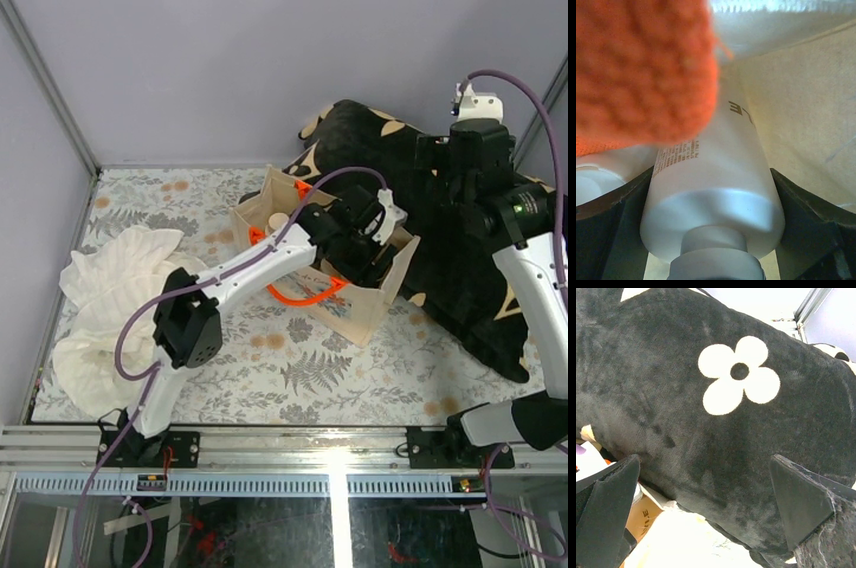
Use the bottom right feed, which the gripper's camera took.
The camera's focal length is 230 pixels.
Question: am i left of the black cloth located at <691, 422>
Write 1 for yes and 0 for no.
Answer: 0

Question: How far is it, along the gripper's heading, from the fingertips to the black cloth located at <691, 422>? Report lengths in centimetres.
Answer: 10.9 cm

